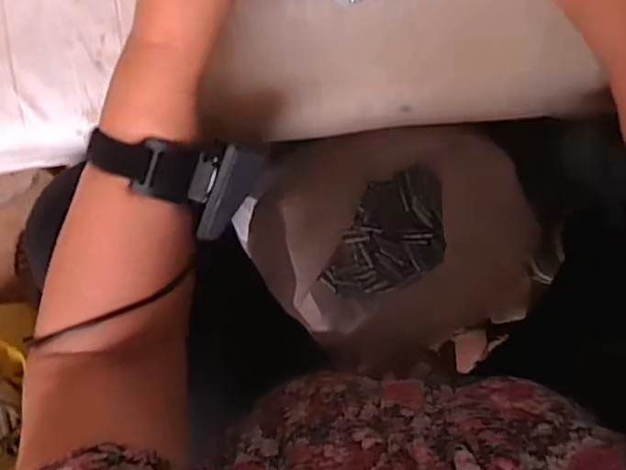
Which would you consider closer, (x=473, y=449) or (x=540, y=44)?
(x=473, y=449)

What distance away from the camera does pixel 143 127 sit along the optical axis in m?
0.351

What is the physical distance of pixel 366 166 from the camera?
78.5 cm

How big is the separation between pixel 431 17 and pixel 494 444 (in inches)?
11.54

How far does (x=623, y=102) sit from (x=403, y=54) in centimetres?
15.4

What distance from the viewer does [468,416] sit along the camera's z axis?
0.403m

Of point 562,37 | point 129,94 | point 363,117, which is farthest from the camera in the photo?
point 363,117

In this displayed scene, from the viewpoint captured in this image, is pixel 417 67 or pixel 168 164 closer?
pixel 168 164

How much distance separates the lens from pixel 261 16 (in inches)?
16.92

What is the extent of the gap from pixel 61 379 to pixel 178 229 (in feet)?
0.366

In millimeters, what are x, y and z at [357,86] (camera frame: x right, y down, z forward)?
(33, -110, 458)

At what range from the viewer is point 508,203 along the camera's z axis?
77.8 centimetres

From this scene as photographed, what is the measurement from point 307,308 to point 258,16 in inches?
20.20

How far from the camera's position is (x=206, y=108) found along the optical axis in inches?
16.88

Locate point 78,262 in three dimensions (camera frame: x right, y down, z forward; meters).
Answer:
(-0.140, 0.017, 0.368)

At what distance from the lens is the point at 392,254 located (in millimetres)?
928

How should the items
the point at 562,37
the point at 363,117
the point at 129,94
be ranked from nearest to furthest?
the point at 129,94 < the point at 562,37 < the point at 363,117

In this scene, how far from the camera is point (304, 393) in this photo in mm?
444

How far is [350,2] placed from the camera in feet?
1.440

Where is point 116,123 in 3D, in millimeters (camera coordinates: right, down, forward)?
(-114, -64, 355)

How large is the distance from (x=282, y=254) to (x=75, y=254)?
382 millimetres

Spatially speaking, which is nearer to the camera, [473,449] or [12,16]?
[473,449]

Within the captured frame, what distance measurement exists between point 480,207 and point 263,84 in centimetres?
44.5
